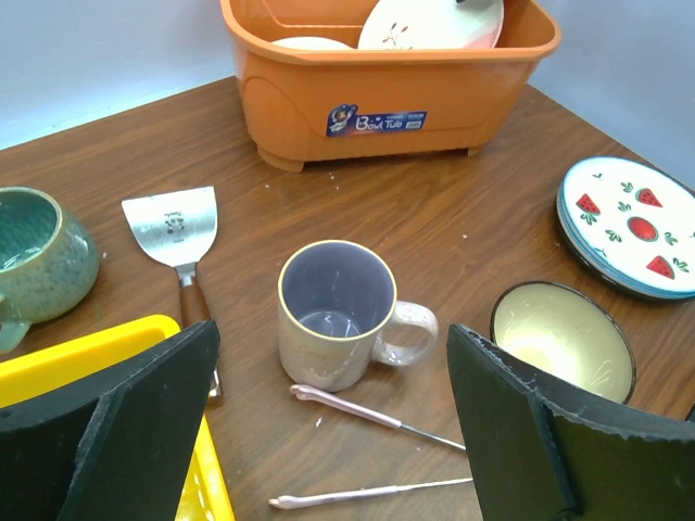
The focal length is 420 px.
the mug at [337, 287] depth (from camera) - 37.1 cm
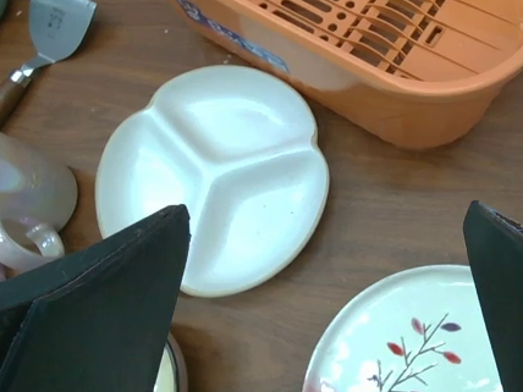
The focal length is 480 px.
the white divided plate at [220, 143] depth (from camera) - 45.3 cm
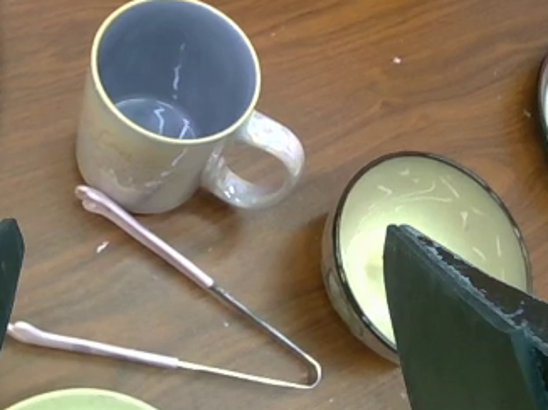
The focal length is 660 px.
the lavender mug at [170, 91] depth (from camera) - 41.2 cm
